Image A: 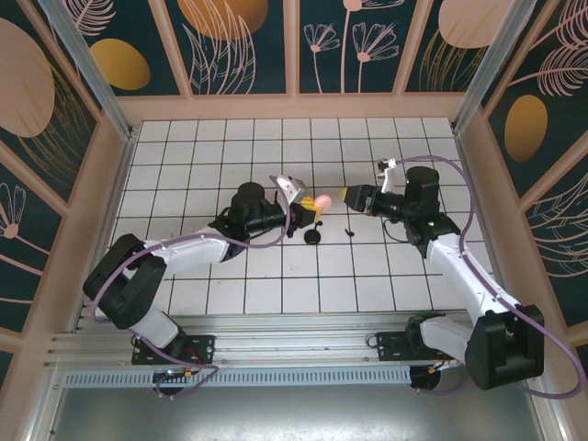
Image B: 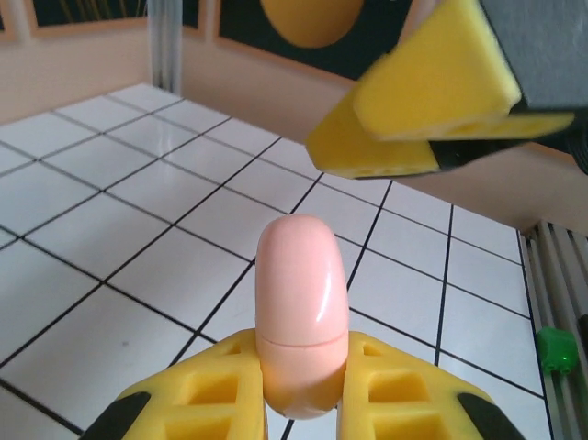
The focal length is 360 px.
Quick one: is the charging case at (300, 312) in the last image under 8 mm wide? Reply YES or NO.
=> NO
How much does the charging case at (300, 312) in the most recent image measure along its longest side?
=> 44 mm
